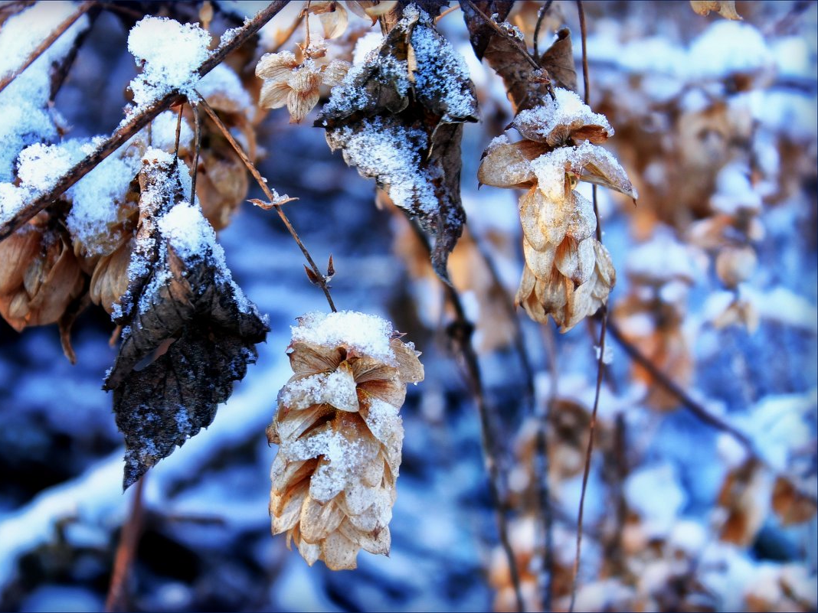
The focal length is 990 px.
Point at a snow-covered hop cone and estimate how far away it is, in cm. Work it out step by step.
Location: (339, 436)
Opposite edges: (326, 565), (352, 311)
Apparent span = sqrt((352 - 326)^2 + (565 - 311)^2) = 255 px
True span ≈ 4.1 cm
Distance from the camera = focal length * true span / apparent span = 990 * 4.1 / 255 = 15.9 cm
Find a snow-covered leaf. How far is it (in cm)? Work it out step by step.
Location: (176, 323)
Opposite edges: (165, 455), (182, 166)
Apparent span = sqrt((182 - 165)^2 + (455 - 166)^2) = 289 px
True span ≈ 4.8 cm
Distance from the camera = focal length * true span / apparent span = 990 * 4.8 / 289 = 16.4 cm
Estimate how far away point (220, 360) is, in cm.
16.6
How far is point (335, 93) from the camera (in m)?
0.17
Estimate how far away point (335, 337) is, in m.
0.16
